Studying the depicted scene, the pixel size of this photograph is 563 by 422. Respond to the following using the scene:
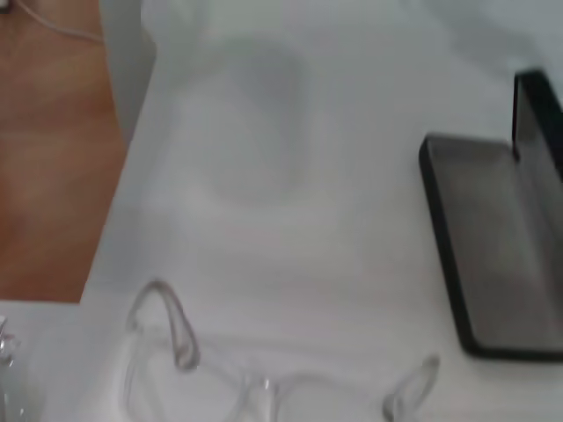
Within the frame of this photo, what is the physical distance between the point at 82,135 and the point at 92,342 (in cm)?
119.0

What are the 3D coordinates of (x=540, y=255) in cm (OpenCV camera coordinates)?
(15.5, 2.6, 33.0)

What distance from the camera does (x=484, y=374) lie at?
28.9cm

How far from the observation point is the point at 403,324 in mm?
298

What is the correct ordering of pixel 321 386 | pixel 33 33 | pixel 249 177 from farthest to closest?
pixel 33 33 > pixel 249 177 > pixel 321 386

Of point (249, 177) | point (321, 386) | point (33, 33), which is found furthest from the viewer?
point (33, 33)

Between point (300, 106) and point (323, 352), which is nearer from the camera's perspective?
point (323, 352)

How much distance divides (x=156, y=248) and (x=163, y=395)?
0.08 metres

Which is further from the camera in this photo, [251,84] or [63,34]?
[63,34]

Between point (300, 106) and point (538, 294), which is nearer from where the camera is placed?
point (538, 294)

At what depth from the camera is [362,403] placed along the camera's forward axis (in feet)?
0.88

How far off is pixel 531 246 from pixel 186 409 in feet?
0.74

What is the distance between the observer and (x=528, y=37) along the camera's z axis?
0.49 m

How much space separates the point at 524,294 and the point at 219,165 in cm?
20.0

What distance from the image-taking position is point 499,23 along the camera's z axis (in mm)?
497

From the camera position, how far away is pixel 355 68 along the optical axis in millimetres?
425

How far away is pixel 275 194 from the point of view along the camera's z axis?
33.8 centimetres

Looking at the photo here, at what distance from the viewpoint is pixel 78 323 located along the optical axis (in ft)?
0.89

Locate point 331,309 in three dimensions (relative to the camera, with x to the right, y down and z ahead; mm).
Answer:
(24, 54, 297)

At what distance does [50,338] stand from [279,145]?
0.18 m

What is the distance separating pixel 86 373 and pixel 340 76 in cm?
27.9

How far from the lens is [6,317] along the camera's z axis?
0.877 ft

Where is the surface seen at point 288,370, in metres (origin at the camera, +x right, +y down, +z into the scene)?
(0.000, 0.081, 0.273)
